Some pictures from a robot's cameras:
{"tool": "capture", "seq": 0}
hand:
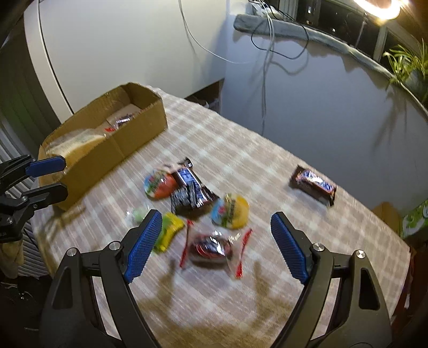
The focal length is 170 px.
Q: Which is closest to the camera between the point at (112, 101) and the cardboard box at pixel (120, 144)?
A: cardboard box at pixel (120, 144)
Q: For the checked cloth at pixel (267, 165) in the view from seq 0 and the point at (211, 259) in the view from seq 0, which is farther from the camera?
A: checked cloth at pixel (267, 165) in the view from seq 0
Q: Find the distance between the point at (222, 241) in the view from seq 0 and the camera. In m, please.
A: 0.151
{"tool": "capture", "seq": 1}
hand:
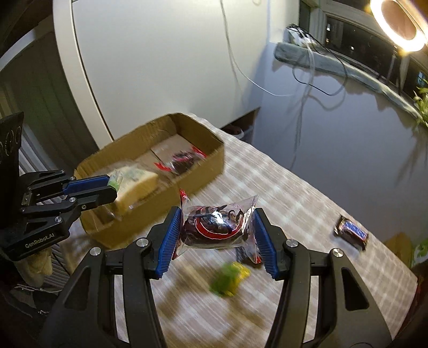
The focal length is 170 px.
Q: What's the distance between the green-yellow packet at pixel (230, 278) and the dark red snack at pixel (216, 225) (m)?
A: 0.132
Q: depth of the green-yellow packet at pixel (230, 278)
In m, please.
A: 0.177
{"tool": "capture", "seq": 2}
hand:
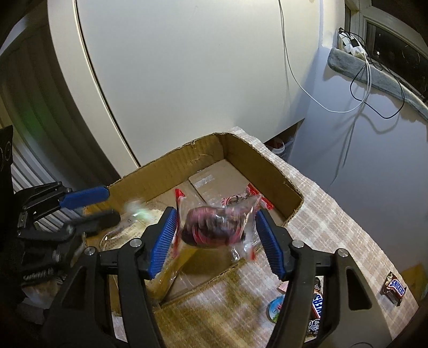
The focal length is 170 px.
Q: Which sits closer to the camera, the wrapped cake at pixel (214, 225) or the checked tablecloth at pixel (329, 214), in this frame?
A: wrapped cake
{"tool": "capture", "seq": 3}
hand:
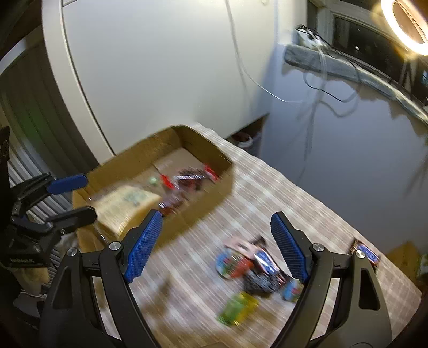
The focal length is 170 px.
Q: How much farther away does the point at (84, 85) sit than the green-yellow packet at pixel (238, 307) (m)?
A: 0.056
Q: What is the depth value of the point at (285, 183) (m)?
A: 0.285
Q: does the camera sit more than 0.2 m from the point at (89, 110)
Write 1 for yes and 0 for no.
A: 1
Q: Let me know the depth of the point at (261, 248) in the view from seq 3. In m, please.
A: 0.199
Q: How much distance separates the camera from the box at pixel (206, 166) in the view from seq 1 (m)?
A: 0.255
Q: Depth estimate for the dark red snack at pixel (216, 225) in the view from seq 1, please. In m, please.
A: 0.100
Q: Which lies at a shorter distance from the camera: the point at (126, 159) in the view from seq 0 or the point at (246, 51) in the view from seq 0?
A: point at (126, 159) in the view from seq 0
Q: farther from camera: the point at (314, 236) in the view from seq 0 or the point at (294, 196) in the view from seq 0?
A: point at (294, 196) in the view from seq 0
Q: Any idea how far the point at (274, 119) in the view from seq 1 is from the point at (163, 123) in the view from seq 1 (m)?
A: 0.558
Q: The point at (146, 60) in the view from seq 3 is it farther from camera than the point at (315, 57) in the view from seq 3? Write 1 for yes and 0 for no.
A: 0
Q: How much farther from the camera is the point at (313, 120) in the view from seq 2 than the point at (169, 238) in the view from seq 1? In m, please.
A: 0.488
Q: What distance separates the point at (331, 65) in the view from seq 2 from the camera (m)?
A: 0.364
